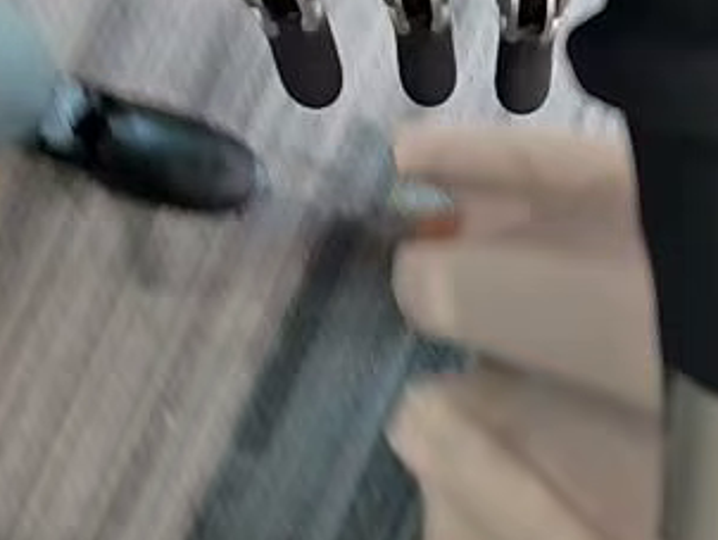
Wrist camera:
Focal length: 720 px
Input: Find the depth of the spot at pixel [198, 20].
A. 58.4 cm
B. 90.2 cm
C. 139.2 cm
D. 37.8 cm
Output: A
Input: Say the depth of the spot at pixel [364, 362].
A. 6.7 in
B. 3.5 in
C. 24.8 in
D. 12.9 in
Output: C
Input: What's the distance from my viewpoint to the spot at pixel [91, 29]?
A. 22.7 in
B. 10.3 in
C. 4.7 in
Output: A
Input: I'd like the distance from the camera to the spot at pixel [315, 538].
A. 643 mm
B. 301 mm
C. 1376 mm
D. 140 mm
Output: A
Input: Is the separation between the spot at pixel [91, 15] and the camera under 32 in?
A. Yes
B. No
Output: A
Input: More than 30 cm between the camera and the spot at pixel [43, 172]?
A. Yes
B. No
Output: A
